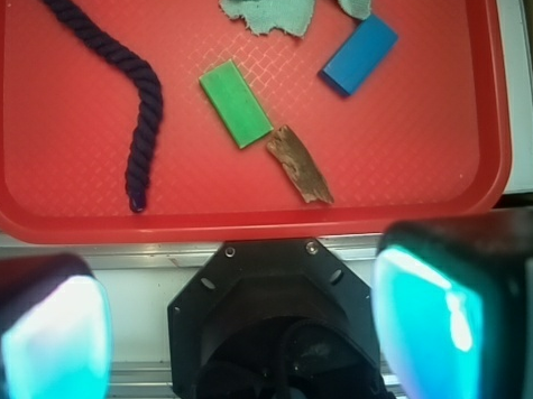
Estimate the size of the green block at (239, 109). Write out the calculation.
Actual span: about 6.4 cm
Endpoints: (214, 68), (257, 139)
Apparent span = sqrt((257 - 214)^2 + (139 - 68)^2) = 83 px
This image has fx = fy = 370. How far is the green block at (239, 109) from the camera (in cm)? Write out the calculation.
Depth = focal length * actual span / apparent span = 370 * 6.4 / 83 = 28.5 cm
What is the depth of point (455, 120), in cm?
29.6
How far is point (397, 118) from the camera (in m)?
0.29
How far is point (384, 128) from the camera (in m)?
0.29
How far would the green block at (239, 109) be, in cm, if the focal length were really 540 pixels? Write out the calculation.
Depth = focal length * actual span / apparent span = 540 * 6.4 / 83 = 41.6 cm
